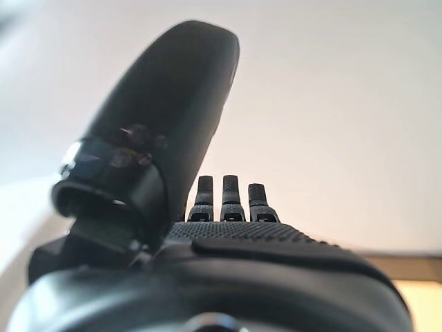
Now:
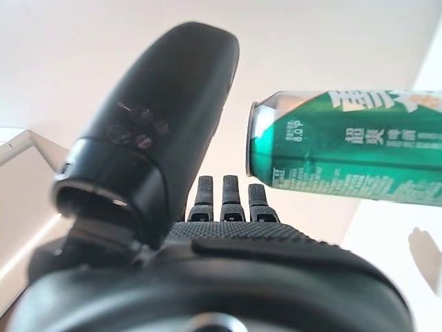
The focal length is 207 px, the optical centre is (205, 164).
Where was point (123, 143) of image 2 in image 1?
on the gripper
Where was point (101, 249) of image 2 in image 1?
on the gripper
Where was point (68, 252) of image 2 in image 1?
on the gripper
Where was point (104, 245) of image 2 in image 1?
on the gripper
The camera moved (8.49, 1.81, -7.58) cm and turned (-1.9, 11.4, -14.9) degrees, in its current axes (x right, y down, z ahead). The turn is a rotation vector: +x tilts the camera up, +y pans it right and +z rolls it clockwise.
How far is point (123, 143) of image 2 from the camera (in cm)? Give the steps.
Same point in image 1: it moves with the camera, so can't triangulate
Estimated depth ≈ 5.2 cm
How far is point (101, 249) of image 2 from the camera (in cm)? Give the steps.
Same point in image 1: it moves with the camera, so can't triangulate
Estimated depth ≈ 5.0 cm
